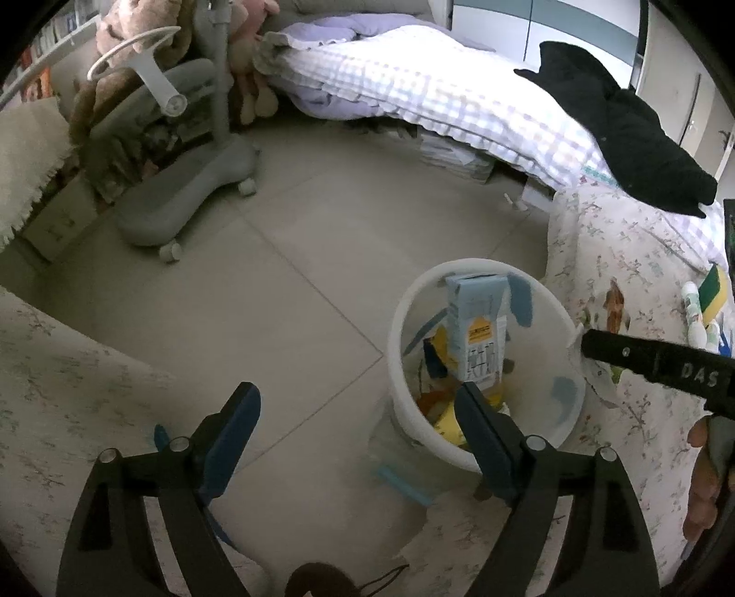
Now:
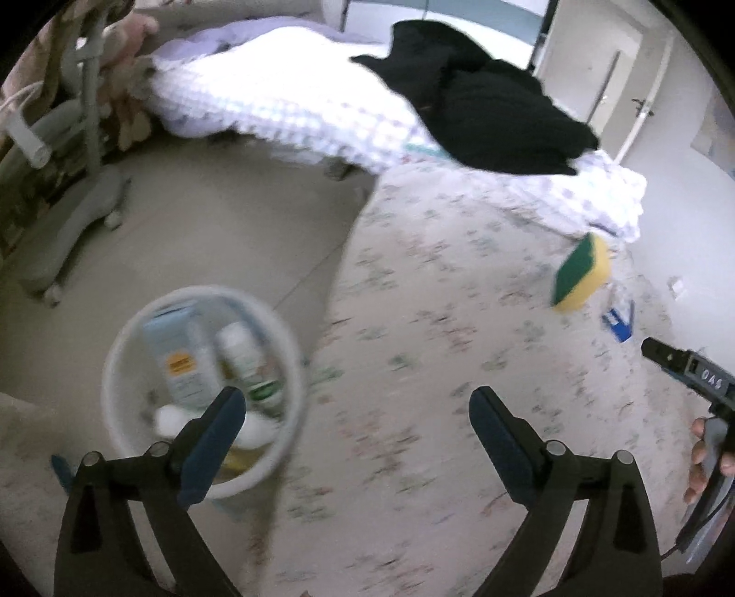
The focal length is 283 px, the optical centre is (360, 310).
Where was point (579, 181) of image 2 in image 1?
[706, 224]
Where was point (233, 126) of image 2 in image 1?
[393, 114]
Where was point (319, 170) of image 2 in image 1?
[466, 171]
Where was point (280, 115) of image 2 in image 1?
[457, 112]
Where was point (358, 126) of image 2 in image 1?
[539, 139]
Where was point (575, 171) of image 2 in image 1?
[704, 215]
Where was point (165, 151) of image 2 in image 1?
[292, 131]
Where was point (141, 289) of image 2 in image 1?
[292, 259]
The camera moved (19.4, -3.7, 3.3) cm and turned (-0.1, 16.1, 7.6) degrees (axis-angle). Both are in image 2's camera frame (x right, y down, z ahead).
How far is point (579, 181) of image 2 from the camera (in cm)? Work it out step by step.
Match in image 1: (706, 224)
Lens distortion: too large to triangulate
Depth ≈ 29.8 cm
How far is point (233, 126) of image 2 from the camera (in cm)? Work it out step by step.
Match in image 1: (393, 114)
Lens distortion: too large to triangulate
Depth ≈ 62.8 cm
